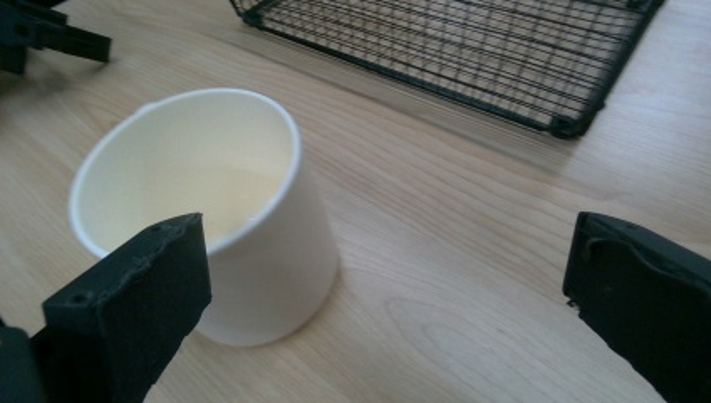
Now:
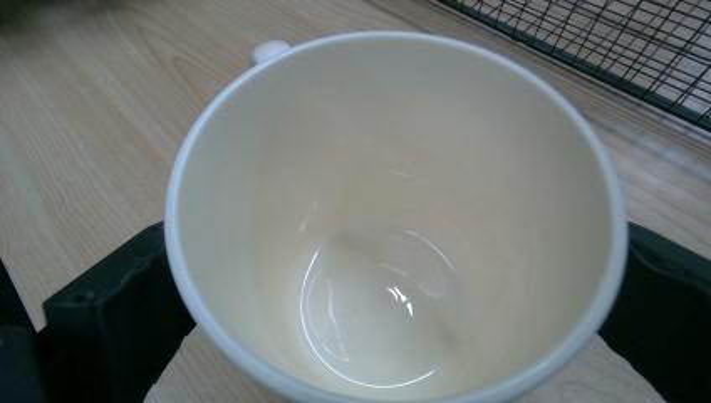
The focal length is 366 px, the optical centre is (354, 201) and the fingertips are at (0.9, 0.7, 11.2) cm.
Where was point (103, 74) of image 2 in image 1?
[54, 143]
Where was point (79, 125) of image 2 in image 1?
[38, 184]
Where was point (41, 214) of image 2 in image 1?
[11, 253]
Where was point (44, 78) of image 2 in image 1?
[7, 153]
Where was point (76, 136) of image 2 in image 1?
[35, 193]
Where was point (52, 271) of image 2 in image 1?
[24, 292]
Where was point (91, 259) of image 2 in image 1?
[53, 279]
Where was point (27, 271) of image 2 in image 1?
[4, 296]
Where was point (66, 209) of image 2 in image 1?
[31, 246]
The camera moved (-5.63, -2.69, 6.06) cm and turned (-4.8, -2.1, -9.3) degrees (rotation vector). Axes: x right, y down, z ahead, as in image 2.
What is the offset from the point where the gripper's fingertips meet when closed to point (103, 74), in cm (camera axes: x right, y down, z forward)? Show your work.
Same point in image 1: (54, 143)
Lens distortion: small, but there's too little parallax to triangulate reliably
Depth by eye ≈ 22.8 cm
Right of the camera ≈ -15.9 cm
Down from the camera ≈ -8.0 cm
From the fingertips = (right, down, depth) - fingertips = (-15.9, -8.0, 22.8) - (0.9, 0.7, 11.2) = (-16.8, -8.7, 11.6) cm
Between the fingers? no
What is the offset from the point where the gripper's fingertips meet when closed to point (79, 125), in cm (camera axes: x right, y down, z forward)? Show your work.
Same point in image 1: (38, 184)
Lens distortion: small
Corrected for the turn = (38, 184) rotated by (4.8, 2.1, 9.3) degrees = (66, 105)
Parallax in y = 105 - 125 = -20 px
Pixels from centre = 105 - 201 = -96 px
Depth = (focal length · move down - pixels from centre · move ahead) / parallax = (366 · (-2.69) - (-96) · 6.06) / (-20) = (-984.54 - (-581.76)) / (-20) = -402.78 / (-20) = 20.1 cm
Right of the camera ≈ -15.3 cm
Down from the camera ≈ -4.2 cm
From the fingertips = (right, down, depth) - fingertips = (-15.3, -4.2, 20.1) - (0.9, 0.7, 11.2) = (-16.2, -4.9, 8.9) cm
Between the fingers? no
